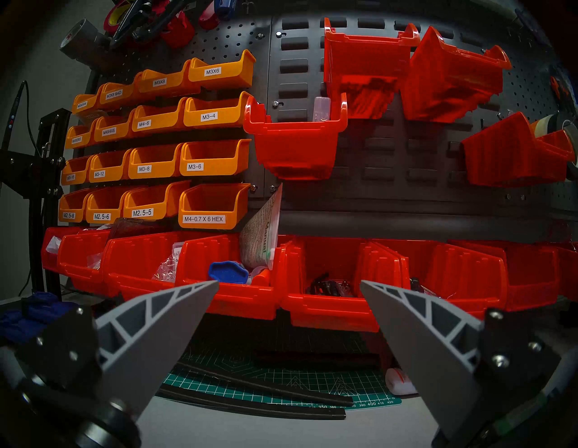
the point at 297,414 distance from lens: 18 cm
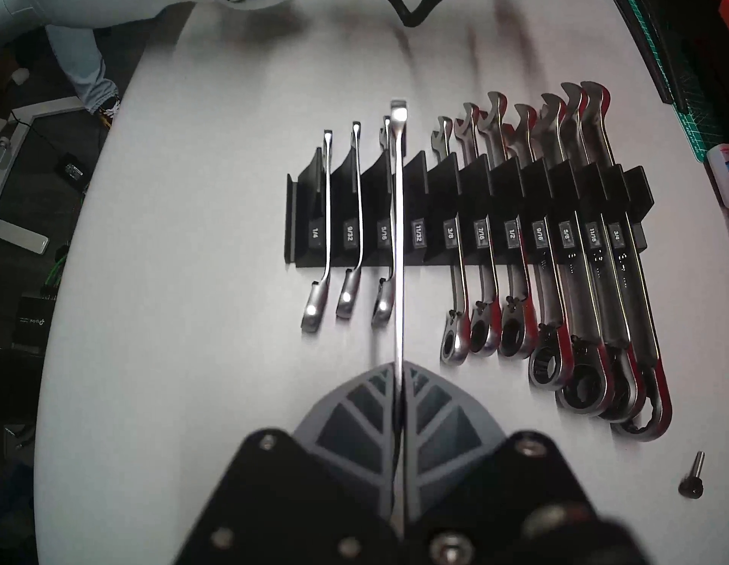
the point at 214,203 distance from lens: 22 cm
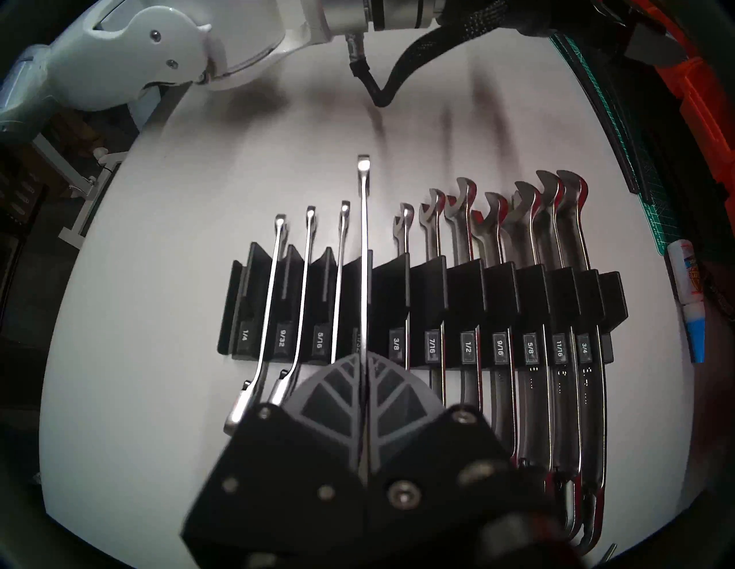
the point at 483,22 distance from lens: 9 cm
